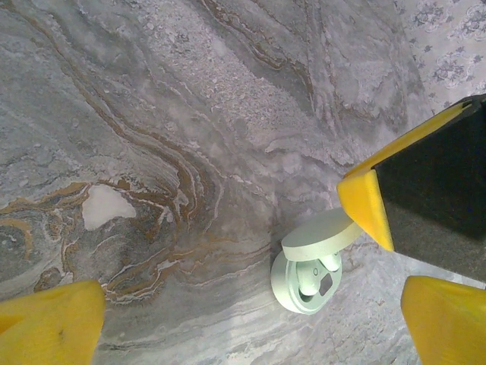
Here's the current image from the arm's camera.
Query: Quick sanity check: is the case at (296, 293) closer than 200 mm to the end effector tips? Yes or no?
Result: yes
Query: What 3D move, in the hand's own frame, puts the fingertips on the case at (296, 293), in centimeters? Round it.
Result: 3 cm to the right / 5 cm down / 5 cm forward
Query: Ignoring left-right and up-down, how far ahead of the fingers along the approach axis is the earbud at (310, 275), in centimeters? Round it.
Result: 6 cm
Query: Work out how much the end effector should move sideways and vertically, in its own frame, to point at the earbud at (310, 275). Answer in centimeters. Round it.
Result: 3 cm to the right / 5 cm down
